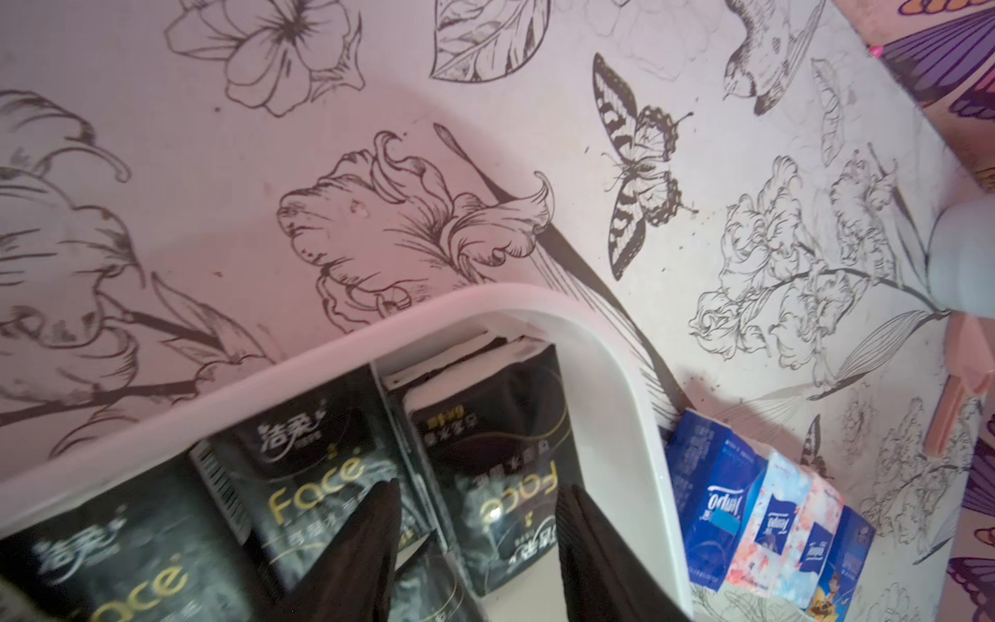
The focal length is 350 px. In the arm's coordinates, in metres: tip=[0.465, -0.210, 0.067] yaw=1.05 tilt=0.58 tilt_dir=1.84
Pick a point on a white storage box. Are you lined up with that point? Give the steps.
White storage box: at (620, 448)
Where the gripper would land: (477, 497)
Gap right in the image ≈ 0.047 m
Gap up in the image ≈ 0.006 m
Image right, in the arm's axes = (cos(yaw), sin(yaw)) = (cos(1.05), sin(1.05)) = (0.498, 0.867)
Image up, in the arm's axes = (-sin(yaw), cos(yaw)) = (-0.867, 0.498)
Move = gap right · image right + gap up · image up = 0.047 · (0.498, 0.867) + 0.006 · (-0.867, 0.498) = (0.018, 0.044) m
Goal = tip + move = (0.465, -0.210) + (0.018, 0.044) = (0.483, -0.166) m
Length of the move = √(0.018² + 0.044²) = 0.048 m
Lined up (within 0.02 m)? 0.048 ≥ 0.02, so no
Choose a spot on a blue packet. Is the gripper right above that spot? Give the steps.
Blue packet: at (710, 458)
Where the gripper would land: (477, 497)
Gap right in the image ≈ 0.135 m
Gap up in the image ≈ -0.027 m (measured in the arm's xy plane; from this camera angle, the point appears above the landing spot)
Image right, in the arm's axes = (cos(yaw), sin(yaw)) = (cos(1.05), sin(1.05)) = (0.498, 0.867)
Image up, in the arm's axes = (-sin(yaw), cos(yaw)) = (-0.867, 0.498)
Move = gap right · image right + gap up · image up = 0.135 · (0.498, 0.867) + (-0.027) · (-0.867, 0.498) = (0.091, 0.104) m
Goal = tip + move = (0.465, -0.210) + (0.091, 0.104) = (0.556, -0.106) m
Length of the move = √(0.091² + 0.104²) = 0.138 m
Lined up (within 0.02 m)? 0.138 ≥ 0.02, so no
